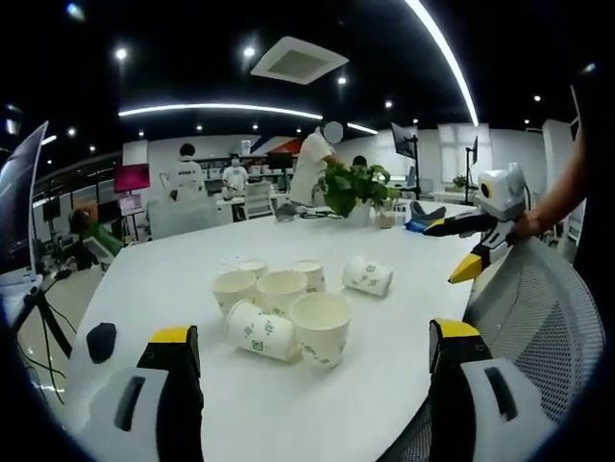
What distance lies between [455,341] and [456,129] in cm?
631.9

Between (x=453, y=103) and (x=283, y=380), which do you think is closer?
(x=283, y=380)

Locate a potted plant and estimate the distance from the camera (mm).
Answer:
(353, 188), 840 mm

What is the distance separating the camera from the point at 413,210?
31.89 inches

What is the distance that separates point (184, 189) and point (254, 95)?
8.693 ft

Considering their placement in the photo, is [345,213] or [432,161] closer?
[345,213]

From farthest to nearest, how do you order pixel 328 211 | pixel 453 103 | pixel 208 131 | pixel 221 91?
pixel 208 131 > pixel 453 103 > pixel 221 91 > pixel 328 211

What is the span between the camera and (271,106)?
12.528 ft

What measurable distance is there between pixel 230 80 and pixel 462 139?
5721 millimetres

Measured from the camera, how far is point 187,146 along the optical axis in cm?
203.6

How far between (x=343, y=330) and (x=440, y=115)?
6265 mm

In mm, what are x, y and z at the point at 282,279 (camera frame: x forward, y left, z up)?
(299, 44, -74)

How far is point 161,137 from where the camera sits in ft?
11.78

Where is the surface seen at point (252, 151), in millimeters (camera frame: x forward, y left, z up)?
(5725, 1838, 2420)

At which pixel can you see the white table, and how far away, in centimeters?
(172, 278), 47.0 centimeters

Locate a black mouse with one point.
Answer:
(101, 340)

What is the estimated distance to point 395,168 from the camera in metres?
5.51

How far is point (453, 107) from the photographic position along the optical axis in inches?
137.02

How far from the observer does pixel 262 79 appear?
2.85 metres

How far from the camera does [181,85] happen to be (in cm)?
215.7
